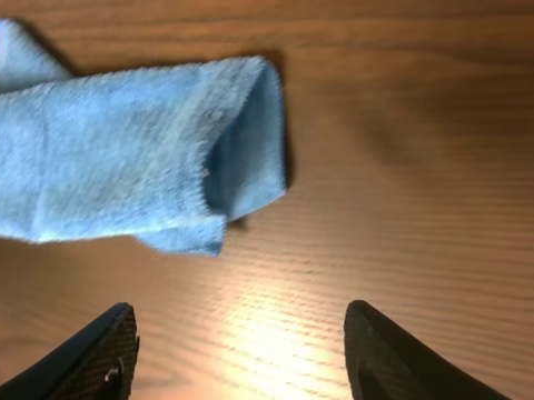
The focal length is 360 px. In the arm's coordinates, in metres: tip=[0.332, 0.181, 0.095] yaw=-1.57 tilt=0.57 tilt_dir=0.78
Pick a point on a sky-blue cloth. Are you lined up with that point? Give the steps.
Sky-blue cloth: pixel (136, 151)
Where the gripper would land: (319, 257)
Offset right in the image ≈ -0.105 m
Offset up in the image ≈ 0.059 m
Image right, in the arm's axes = (cos(yaw), sin(yaw)) = (cos(-1.57), sin(-1.57)) = (0.001, -1.000)
Image up, in the arm's axes = (-sin(yaw), cos(yaw)) = (1.000, 0.001)
Move = offset right × image right + offset up × image up = -0.105 × (0.001, -1.000) + 0.059 × (1.000, 0.001) = (0.059, 0.105) m
Target = tip + move = (0.332, 0.181) + (0.059, 0.105) = (0.391, 0.286) m
Length of the move = √(0.059² + 0.105²) = 0.120 m
Lined up (within 0.02 m)? 0.120 ≥ 0.02, so no
